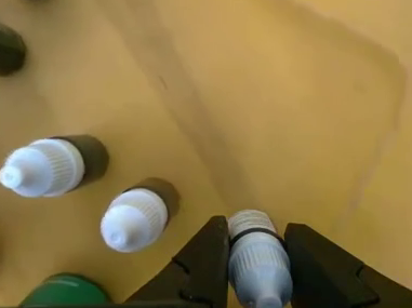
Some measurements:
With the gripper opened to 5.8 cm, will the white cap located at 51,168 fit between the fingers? Yep.
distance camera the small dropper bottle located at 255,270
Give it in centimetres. 8.7 cm.
